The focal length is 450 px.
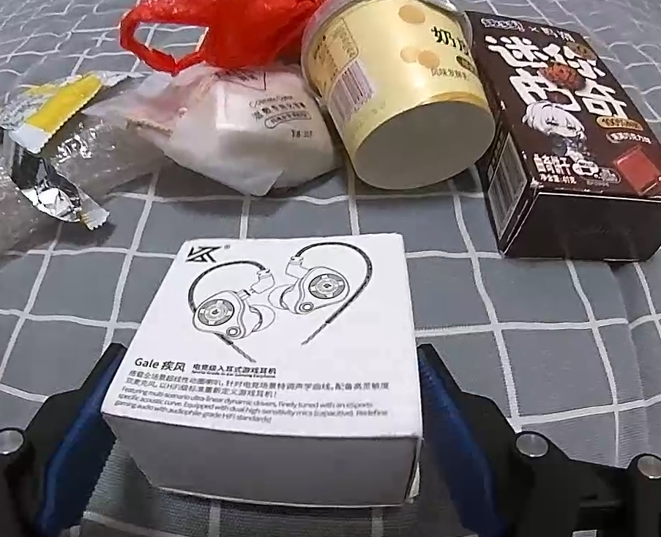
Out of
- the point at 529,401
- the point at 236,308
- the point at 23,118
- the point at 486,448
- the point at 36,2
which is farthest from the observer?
the point at 36,2

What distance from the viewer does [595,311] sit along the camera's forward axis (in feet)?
0.561

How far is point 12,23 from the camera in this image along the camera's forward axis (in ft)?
1.182

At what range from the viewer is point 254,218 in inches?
7.77

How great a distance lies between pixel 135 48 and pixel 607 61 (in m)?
0.356

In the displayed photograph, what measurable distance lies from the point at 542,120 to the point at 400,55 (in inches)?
2.67

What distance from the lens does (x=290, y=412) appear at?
0.292ft

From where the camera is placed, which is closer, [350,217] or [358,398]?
[358,398]

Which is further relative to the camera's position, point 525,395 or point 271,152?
point 271,152

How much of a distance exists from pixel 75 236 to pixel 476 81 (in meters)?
0.194

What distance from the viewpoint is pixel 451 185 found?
211 mm

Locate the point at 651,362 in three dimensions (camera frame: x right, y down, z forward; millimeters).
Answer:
(142, 43, 158)

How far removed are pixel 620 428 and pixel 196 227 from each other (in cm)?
19.9

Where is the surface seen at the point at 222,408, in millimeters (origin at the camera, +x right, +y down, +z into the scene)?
(-22, 30, 89)

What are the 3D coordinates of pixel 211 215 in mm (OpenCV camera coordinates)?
(-54, -24, 199)

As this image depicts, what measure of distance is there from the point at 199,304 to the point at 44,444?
2.20 inches

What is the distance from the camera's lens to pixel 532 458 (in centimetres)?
7.2

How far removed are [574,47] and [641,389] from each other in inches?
7.49

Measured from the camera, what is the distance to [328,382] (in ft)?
0.311

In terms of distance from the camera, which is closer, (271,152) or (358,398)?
(358,398)

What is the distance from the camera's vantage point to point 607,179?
15.5 cm

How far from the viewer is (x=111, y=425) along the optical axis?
3.51 inches

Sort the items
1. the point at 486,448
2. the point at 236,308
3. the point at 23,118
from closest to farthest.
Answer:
1. the point at 486,448
2. the point at 236,308
3. the point at 23,118
